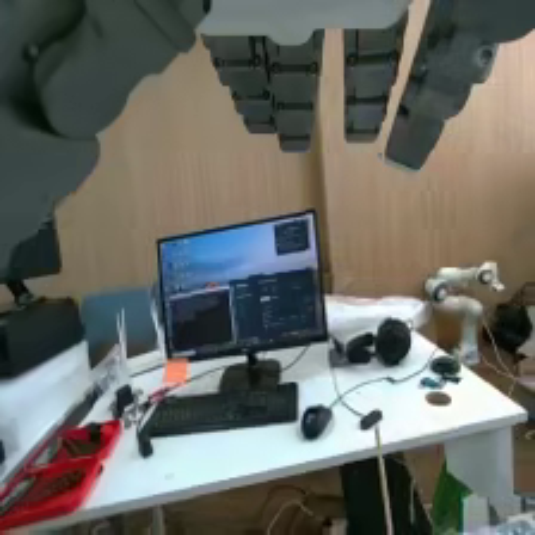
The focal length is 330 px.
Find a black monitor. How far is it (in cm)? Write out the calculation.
Pixel: (249, 287)
Opposite edges: (163, 310), (322, 295)
Span in the image = √((322 − 163)² + (310 − 295)²) = 160 px
Physical span ≈ 53.1 cm
Distance from the camera = focal length × physical span ÷ span in the image = 330 × 53.1 ÷ 160 = 109.5 cm
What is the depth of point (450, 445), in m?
0.773
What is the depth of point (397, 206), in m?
2.597
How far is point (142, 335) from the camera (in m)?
2.500
